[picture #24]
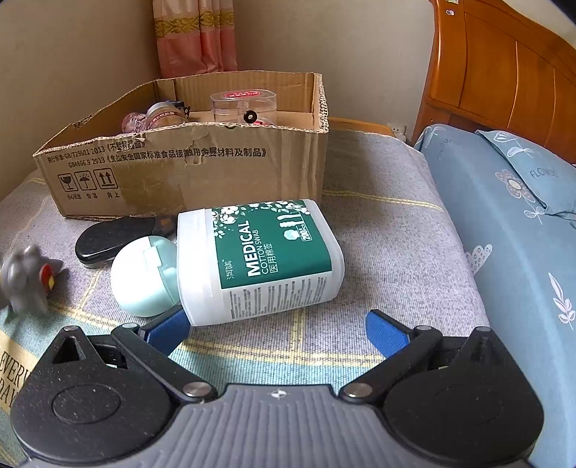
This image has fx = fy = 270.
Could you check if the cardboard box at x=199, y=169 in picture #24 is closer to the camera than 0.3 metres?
Yep.

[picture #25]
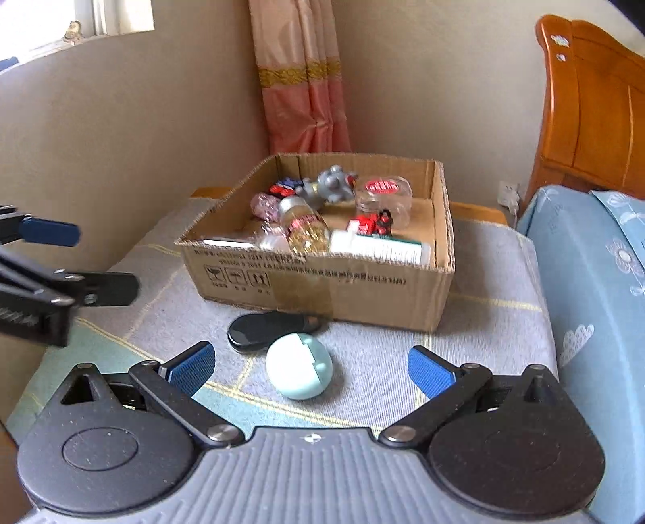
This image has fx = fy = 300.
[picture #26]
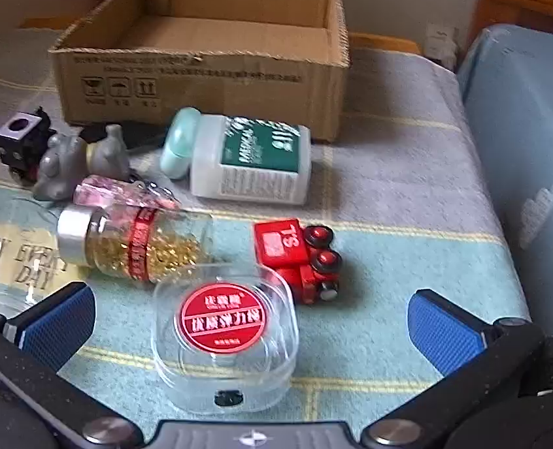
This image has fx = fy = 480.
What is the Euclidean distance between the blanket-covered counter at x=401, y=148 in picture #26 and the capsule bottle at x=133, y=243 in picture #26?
0.262 metres.

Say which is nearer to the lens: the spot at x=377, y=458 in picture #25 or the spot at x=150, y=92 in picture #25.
The spot at x=377, y=458 in picture #25.

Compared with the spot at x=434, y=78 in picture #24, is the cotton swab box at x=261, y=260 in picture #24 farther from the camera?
Nope.

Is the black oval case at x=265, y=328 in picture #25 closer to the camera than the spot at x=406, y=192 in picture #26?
Yep.

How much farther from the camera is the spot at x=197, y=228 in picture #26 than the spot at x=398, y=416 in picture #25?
0.082 metres.

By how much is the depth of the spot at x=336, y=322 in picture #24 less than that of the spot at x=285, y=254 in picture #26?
0.142 metres.

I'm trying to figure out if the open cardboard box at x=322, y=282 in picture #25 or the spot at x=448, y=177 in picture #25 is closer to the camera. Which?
The open cardboard box at x=322, y=282 in picture #25.

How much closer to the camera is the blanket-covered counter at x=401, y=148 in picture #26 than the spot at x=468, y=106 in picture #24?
0.308 metres.

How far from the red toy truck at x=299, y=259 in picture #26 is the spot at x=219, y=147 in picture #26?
0.105 metres.

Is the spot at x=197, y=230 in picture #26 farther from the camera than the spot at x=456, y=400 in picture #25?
Yep.

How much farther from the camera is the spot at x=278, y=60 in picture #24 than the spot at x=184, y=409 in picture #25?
0.841 metres.

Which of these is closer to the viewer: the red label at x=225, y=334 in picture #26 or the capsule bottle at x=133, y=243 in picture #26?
The red label.

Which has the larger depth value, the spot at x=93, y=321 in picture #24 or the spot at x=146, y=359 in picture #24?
The spot at x=93, y=321 in picture #24.

